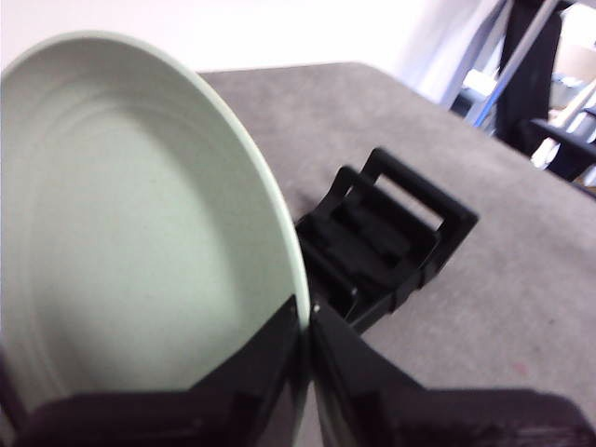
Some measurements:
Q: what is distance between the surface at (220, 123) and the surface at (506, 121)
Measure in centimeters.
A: 141.7 centimeters.
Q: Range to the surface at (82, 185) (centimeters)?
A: 17.3 centimeters.
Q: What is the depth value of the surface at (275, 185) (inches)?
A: 5.0 inches.
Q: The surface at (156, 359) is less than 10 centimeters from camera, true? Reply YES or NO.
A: NO.
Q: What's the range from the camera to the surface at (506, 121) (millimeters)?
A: 1353 millimeters.
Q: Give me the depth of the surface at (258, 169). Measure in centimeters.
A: 12.5 centimeters.
